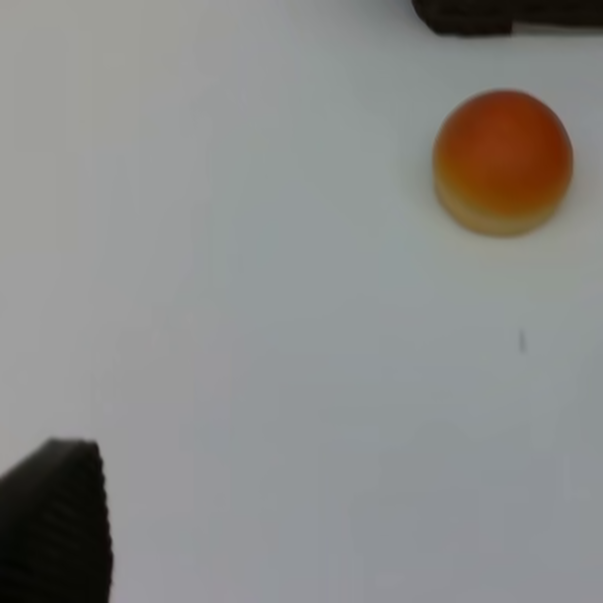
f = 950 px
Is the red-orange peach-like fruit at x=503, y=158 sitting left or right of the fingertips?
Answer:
right
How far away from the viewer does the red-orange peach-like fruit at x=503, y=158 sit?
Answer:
423 millimetres
